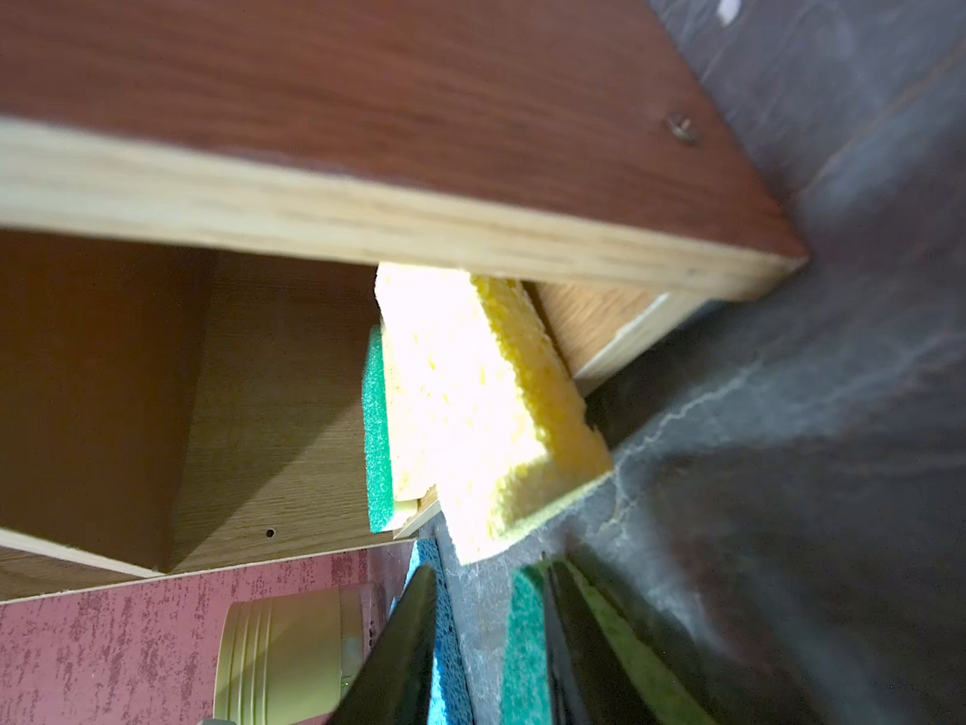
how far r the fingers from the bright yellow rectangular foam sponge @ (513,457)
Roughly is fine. 1 in
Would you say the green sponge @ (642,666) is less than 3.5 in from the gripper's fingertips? yes
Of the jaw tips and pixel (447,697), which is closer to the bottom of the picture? pixel (447,697)
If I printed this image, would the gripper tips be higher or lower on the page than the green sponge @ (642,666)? higher
